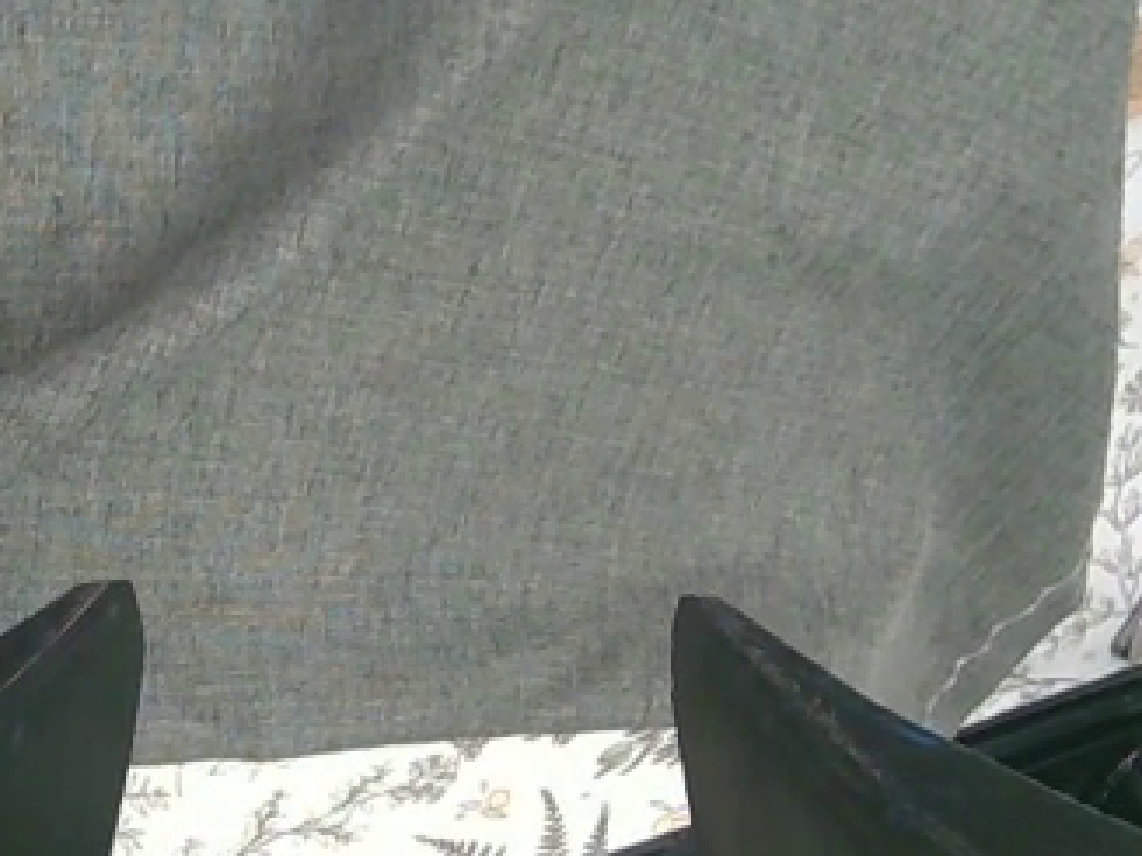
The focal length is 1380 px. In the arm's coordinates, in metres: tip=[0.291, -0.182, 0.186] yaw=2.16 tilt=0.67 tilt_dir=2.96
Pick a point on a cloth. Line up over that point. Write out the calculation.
Cloth: at (441, 127)
Where the gripper would land: (22, 253)
Error right in the image ≈ 0.098 m
Error up in the image ≈ 0.017 m
Image right, in the arm's axes = (cos(yaw), sin(yaw)) = (cos(2.16), sin(2.16)) = (-0.556, 0.831)
Image up, in the arm's axes = (-sin(yaw), cos(yaw)) = (-0.831, -0.556)
Move = error right × image right + error up × image up = 0.098 × (-0.556, 0.831) + 0.017 × (-0.831, -0.556) = (-0.069, 0.072) m
Goal = tip + move = (0.291, -0.182) + (-0.069, 0.072) = (0.222, -0.110) m
Length of the move = √((-0.069)² + 0.072²) = 0.100 m
Lined up before the move (within 0.02 m)? 0.100 ≥ 0.02, so no
